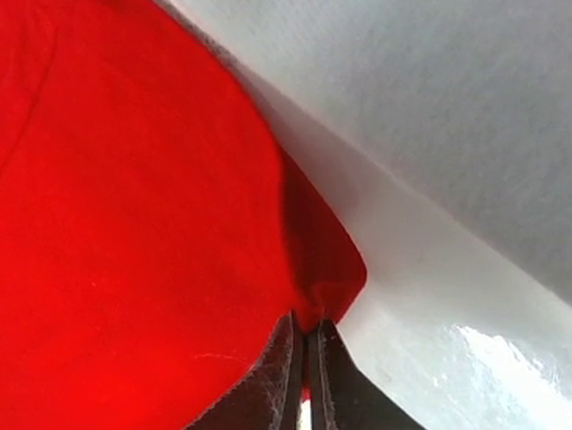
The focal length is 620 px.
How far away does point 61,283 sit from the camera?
7.87 inches

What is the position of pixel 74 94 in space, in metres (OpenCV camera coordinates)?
(-0.062, -0.035, 0.183)

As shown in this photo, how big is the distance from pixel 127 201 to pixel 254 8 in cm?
13.8

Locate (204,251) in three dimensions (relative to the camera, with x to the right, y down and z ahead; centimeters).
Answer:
(-2.3, 1.1, 17.7)

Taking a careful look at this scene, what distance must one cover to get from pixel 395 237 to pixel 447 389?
0.044 m

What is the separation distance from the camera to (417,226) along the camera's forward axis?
0.505 feet

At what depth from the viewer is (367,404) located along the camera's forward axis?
9.0 cm

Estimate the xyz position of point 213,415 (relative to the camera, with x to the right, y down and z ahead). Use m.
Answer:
(-0.010, 0.029, 0.087)

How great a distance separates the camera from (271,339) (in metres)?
0.125

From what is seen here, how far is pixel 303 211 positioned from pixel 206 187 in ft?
0.096

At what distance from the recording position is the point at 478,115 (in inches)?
1.92

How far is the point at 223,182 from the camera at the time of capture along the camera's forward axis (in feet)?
0.558

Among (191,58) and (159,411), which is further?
(159,411)

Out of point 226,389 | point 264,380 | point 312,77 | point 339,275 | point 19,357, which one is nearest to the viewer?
point 312,77

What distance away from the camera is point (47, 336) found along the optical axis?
0.206 metres

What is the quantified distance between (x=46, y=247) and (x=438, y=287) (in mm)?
124

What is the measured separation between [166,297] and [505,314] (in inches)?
3.84

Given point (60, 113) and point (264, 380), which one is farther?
point (60, 113)

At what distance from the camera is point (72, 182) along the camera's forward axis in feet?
0.626

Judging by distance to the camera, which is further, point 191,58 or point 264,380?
point 191,58

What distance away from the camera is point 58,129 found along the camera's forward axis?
7.42 inches

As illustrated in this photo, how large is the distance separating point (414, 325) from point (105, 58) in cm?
11.3

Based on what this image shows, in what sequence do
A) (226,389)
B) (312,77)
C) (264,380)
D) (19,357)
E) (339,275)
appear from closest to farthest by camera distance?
(312,77) < (264,380) < (339,275) < (226,389) < (19,357)
